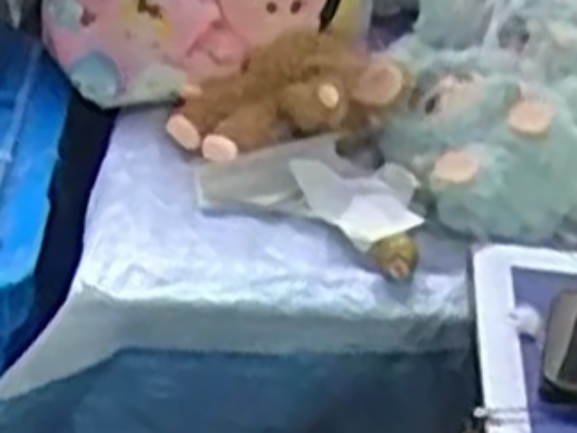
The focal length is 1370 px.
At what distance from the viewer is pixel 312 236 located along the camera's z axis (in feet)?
2.344

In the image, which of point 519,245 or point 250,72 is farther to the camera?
point 250,72

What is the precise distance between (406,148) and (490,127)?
4.9 centimetres

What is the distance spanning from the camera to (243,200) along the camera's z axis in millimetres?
722

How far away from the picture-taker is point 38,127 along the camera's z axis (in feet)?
2.618

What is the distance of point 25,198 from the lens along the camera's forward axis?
0.736 metres

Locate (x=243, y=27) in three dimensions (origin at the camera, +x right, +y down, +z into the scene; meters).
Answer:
(-0.025, -0.107, 0.790)

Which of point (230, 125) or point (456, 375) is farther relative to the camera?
point (230, 125)

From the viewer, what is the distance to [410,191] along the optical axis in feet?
2.437

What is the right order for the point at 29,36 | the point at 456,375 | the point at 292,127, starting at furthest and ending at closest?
the point at 29,36 → the point at 292,127 → the point at 456,375

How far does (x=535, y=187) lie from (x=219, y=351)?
0.610 feet

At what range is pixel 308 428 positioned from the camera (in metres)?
0.699

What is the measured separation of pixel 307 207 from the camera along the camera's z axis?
727mm

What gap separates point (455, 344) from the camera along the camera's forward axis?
2.224 feet

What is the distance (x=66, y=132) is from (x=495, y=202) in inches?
10.46

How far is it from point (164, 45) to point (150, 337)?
0.190 meters

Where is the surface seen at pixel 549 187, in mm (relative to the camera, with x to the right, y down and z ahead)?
(138, -15, 719)

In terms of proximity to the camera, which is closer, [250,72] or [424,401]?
[424,401]

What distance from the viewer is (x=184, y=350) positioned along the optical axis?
2.236 ft

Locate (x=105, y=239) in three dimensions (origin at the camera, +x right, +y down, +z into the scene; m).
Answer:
(-0.092, 0.012, 0.703)

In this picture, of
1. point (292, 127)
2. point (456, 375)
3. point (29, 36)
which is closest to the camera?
point (456, 375)

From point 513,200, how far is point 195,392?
0.195 meters

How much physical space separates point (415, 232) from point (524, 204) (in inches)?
2.34
